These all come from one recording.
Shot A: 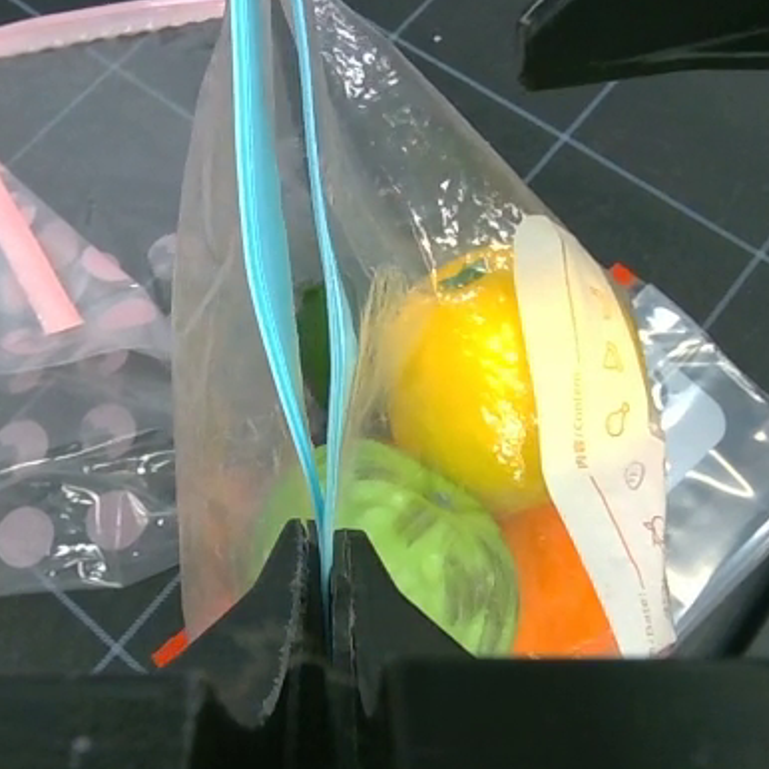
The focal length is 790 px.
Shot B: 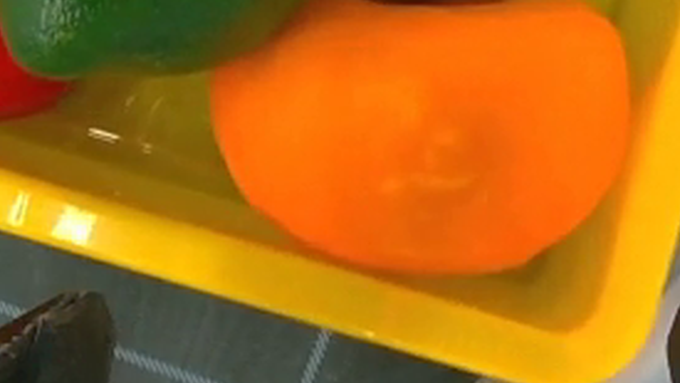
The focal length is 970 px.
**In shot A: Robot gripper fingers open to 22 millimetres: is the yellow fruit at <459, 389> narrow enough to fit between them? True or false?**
False

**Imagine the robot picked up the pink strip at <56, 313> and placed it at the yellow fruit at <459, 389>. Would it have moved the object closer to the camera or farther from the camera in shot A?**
Closer

